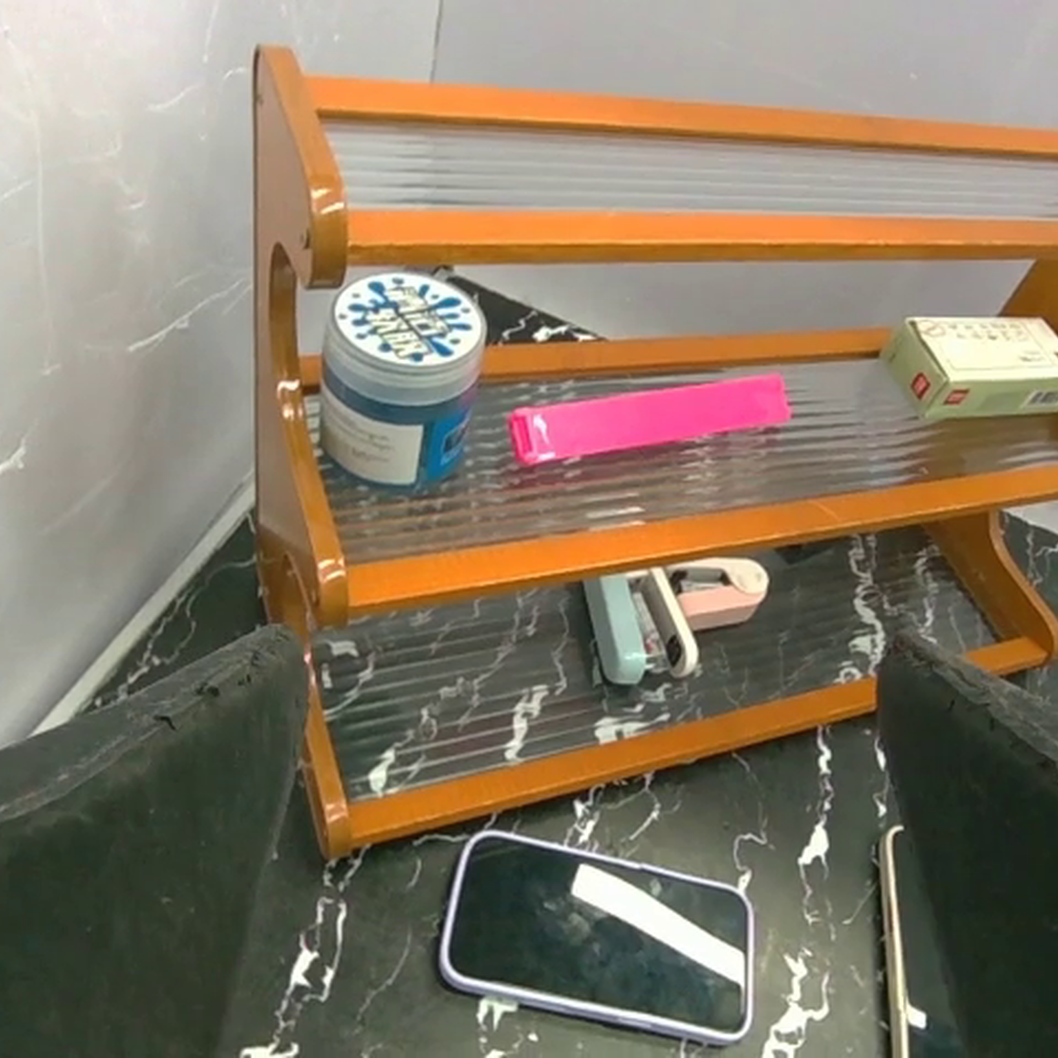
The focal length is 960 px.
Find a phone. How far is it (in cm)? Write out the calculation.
Position in the image: (585, 935)
Edges: (450, 903), (751, 972)
Size in the image = √((751 − 450)² + (972 − 903)²) = 309 px
Actual size ≈ 15.3 cm
Depth = focal length × actual size ÷ size in the image = 960 × 15.3 ÷ 309 = 47.5 cm
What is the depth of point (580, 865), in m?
0.481
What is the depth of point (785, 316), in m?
0.748
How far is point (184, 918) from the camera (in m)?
0.106
